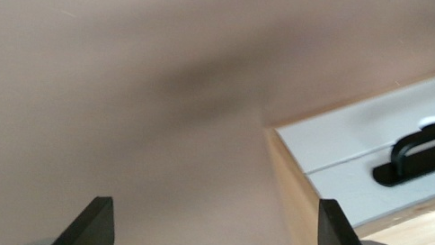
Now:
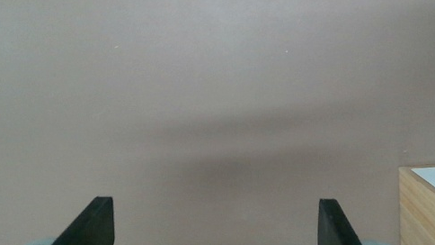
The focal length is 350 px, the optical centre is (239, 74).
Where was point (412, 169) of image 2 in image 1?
[278, 130]
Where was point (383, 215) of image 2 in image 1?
[256, 184]
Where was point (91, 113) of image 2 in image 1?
out of view
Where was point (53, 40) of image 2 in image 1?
out of view
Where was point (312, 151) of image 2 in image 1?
[150, 140]
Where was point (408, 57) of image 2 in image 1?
out of view
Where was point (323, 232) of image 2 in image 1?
on the gripper
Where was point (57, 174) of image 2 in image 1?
out of view
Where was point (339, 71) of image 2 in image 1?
[156, 30]
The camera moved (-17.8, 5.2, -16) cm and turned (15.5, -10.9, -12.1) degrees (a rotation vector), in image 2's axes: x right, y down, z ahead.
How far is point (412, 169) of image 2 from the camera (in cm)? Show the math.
Match in image 1: (278, 130)
Lens distortion: small
Without the rotation = (278, 130) rotated by (-15.5, 10.9, 12.1) degrees = (329, 254)
Parallax in y = 254 - 169 = 85 px
Pixels from centre = 254 - 74 = 180 px
Depth = (focal length * move down - pixels from centre * move ahead) / parallax = (350 * 5.2 - 180 * (-16)) / 85 = (1820 - (-2880)) / 85 = 4700 / 85 = 55.3 cm
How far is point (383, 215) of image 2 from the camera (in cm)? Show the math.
Match in image 1: (256, 184)
Lens distortion: small
Without the rotation = (256, 184) rotated by (-15.5, 10.9, 12.1) degrees = (292, 314)
Parallax in y = 314 - 215 = 99 px
Pixels from centre = 314 - 74 = 240 px
Depth = (focal length * move down - pixels from centre * move ahead) / parallax = (350 * 5.2 - 240 * (-16)) / 99 = (1820 - (-3840)) / 99 = 5660 / 99 = 57.2 cm
